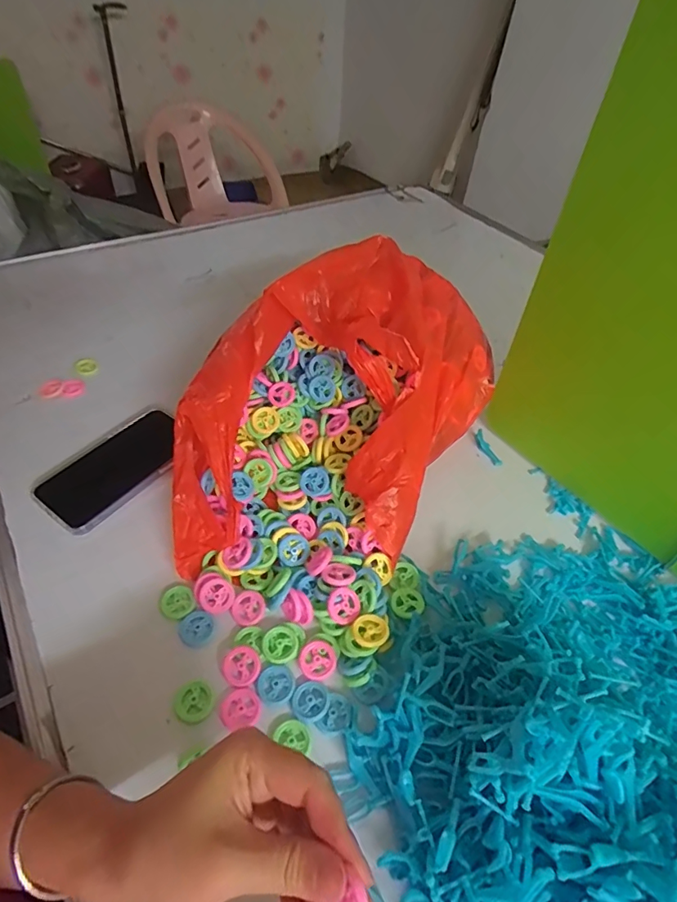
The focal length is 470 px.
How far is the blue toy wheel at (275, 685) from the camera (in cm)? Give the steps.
Opposite edges: (275, 665), (275, 705)
Actual size ≈ 3.2 cm
Size in pixels = 705 − 665 = 40 px
Depth = focal length × actual size / size in pixels = 470 × 3.2 / 40 = 37.6 cm
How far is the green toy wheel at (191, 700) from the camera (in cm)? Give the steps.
Opposite edges: (194, 680), (194, 725)
Actual size ≈ 3.4 cm
Size in pixels = 725 − 680 = 45 px
Depth = focal length × actual size / size in pixels = 470 × 3.4 / 45 = 35.5 cm
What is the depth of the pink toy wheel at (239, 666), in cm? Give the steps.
Opposite edges: (241, 645), (241, 688)
Actual size ≈ 3.5 cm
Size in pixels = 688 − 645 = 43 px
Depth = focal length × actual size / size in pixels = 470 × 3.5 / 43 = 38.3 cm
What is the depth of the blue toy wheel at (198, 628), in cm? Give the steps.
Opposite edges: (196, 609), (196, 648)
Actual size ≈ 3.3 cm
Size in pixels = 648 − 609 = 39 px
Depth = focal length × actual size / size in pixels = 470 × 3.3 / 39 = 39.8 cm
